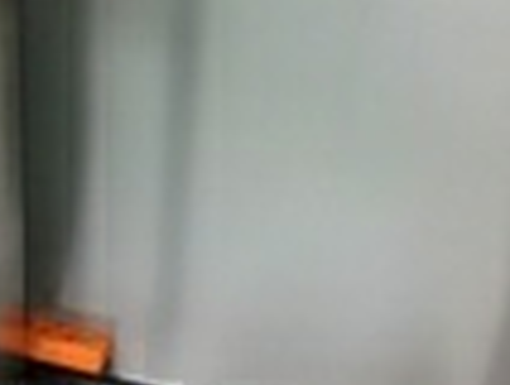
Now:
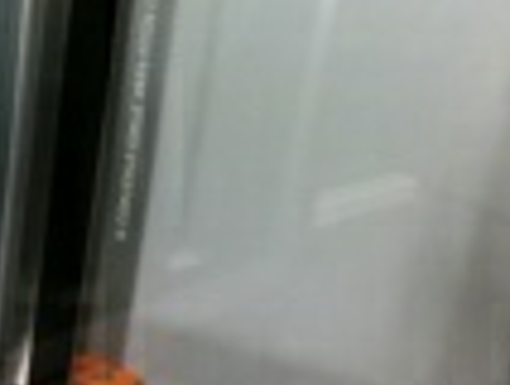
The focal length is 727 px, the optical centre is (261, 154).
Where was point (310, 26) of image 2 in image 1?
[189, 116]
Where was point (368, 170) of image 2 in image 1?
[239, 201]
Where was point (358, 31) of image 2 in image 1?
[221, 118]
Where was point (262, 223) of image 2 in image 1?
[174, 240]
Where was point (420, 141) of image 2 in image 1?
[269, 182]
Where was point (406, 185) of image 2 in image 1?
[264, 208]
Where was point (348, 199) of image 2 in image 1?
[229, 219]
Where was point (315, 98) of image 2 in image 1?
[199, 160]
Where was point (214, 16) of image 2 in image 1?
[122, 112]
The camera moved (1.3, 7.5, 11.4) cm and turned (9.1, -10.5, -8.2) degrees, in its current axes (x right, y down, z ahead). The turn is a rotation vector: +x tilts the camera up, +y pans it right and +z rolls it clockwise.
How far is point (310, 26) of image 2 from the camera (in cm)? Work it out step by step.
Same point in image 1: (189, 116)
Lens distortion: small
With the camera's turn undone = (189, 116) rotated by (-9.1, 10.5, 8.2) degrees = (320, 231)
Disparity in y = 231 - 26 = 205 px
Pixels from centre = 231 - 154 = 77 px
Depth = (focal length * move down - pixels from centre * move ahead) / disparity = (727 * 7.5 - 77 * 11.4) / 205 = (5452.5 - 877.8) / 205 = 4574.7 / 205 = 22.3 cm
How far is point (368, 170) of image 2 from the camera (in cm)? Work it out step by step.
Same point in image 1: (239, 201)
Lens distortion: small
With the camera's turn undone = (239, 201) rotated by (-9.1, 10.5, 8.2) degrees = (359, 326)
Disparity in y = 326 - 170 = 156 px
Pixels from centre = 326 - 154 = 172 px
Depth = (focal length * move down - pixels from centre * move ahead) / disparity = (727 * 7.5 - 172 * 11.4) / 156 = (5452.5 - 1960.8) / 156 = 3491.7 / 156 = 22.4 cm
